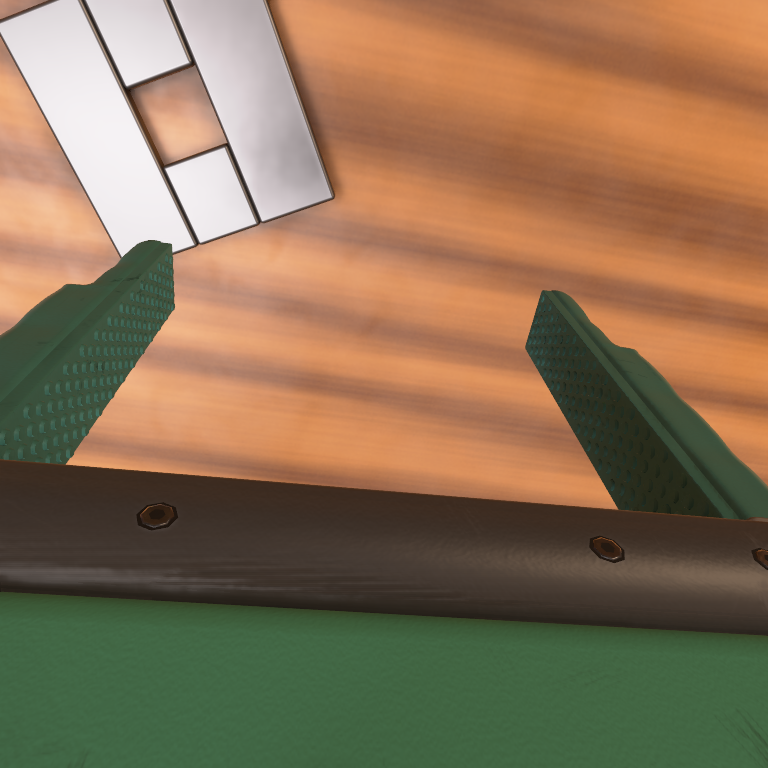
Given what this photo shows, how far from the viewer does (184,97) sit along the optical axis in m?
0.269

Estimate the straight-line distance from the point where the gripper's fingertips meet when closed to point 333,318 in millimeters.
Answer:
119

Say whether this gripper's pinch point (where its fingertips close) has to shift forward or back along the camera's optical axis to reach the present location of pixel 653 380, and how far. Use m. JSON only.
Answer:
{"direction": "back", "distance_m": 0.054}

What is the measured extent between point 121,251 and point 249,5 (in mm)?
130

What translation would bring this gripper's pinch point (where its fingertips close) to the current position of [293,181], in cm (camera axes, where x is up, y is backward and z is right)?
(6.9, -7.5, -3.6)

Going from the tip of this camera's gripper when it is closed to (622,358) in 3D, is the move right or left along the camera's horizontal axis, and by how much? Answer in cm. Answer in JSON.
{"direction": "right", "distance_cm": 7.5}

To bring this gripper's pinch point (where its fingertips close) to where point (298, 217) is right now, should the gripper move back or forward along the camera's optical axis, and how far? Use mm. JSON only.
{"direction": "forward", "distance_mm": 91}

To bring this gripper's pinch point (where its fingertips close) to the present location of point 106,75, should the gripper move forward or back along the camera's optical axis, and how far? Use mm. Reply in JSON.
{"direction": "forward", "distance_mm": 51}

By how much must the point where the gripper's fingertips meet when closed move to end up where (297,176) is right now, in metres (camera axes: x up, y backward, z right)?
(0.071, -0.074, -0.033)

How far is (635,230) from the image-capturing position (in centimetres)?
31.0

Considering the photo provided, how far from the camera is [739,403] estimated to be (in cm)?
36.4

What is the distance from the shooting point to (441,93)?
0.275m

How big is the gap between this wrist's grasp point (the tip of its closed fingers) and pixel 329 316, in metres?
0.118

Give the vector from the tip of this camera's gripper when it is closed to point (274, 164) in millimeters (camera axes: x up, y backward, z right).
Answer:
(75, -71, -44)

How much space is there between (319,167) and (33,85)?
0.130 meters

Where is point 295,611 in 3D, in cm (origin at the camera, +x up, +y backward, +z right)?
(-2.5, -6.2, -1.0)

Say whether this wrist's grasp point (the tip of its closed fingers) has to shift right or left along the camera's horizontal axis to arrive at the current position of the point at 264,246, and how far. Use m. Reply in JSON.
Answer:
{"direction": "left", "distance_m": 0.054}

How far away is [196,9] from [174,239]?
0.333 feet

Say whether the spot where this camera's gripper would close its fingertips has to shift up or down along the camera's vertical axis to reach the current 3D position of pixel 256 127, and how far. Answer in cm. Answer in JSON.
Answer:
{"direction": "up", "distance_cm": 9.0}

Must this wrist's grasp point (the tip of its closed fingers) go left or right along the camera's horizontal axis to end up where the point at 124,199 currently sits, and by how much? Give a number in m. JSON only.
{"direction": "left", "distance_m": 0.118}
